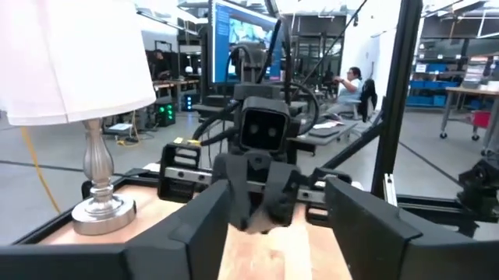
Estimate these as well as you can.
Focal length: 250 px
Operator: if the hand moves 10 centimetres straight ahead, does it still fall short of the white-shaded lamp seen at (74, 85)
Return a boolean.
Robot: True
